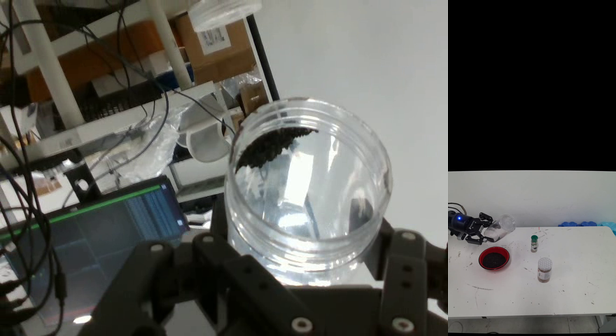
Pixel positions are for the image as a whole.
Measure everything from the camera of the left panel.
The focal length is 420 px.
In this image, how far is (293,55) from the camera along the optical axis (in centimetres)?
117.7

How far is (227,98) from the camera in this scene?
367.0 centimetres

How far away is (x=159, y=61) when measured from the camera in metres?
1.363

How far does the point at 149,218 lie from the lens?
45.34 inches

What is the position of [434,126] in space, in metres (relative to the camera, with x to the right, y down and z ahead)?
(0.546, -0.107, 1.113)

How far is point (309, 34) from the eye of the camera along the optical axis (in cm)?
114.1

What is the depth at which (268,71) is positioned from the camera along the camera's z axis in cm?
100.0

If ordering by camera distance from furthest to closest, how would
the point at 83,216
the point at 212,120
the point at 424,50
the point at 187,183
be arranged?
the point at 187,183 > the point at 212,120 > the point at 83,216 > the point at 424,50

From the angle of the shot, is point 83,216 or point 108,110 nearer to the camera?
point 83,216

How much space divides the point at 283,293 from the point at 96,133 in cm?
79.9

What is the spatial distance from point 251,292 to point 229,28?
1364 mm

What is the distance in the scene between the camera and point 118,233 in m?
1.176

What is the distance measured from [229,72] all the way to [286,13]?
12.16 inches

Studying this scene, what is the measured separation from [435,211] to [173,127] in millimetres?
1251

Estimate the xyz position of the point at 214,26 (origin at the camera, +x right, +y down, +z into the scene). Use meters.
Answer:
(-0.009, -0.132, 0.397)

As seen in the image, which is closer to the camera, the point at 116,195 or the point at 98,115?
the point at 116,195

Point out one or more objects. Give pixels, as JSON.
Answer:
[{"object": "clear jar", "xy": [309, 185]}]

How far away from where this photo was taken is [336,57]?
113.5 centimetres
